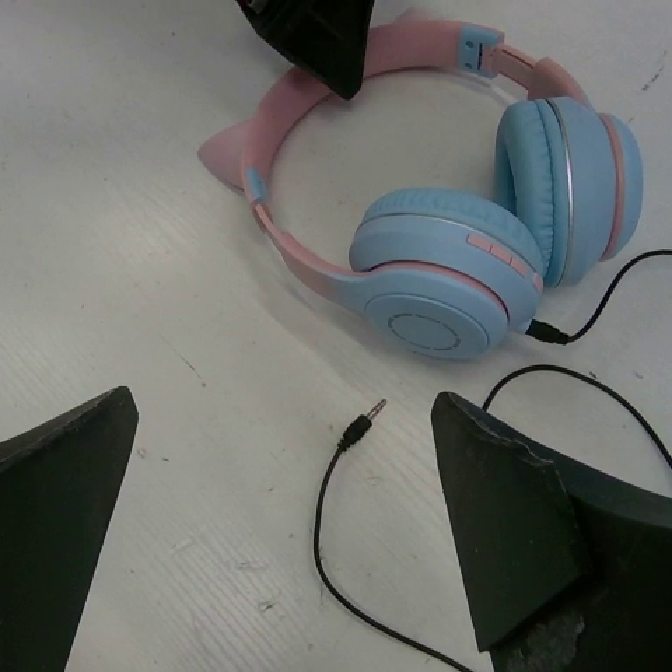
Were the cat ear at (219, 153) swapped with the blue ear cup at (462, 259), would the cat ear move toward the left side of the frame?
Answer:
no
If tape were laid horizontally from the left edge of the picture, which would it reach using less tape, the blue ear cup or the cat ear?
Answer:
the cat ear
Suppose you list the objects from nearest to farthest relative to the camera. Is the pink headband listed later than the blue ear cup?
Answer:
yes
